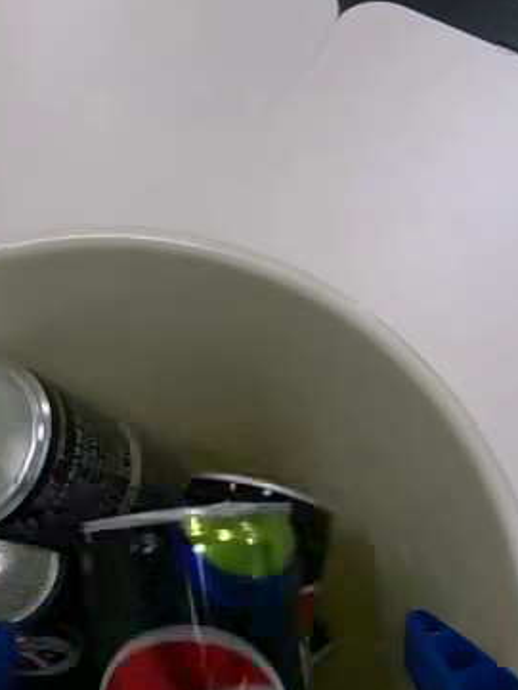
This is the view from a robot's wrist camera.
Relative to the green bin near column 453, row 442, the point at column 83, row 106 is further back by 13.1 inches.
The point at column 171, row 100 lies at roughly 21.1 inches from the camera.
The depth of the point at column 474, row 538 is 7.6 inches.
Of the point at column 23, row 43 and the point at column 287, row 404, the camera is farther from the point at column 23, row 43.
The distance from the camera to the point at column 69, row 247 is 8.1 inches.
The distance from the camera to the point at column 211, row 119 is 20.9 inches.
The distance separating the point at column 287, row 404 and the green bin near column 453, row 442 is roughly 2.5 inches.
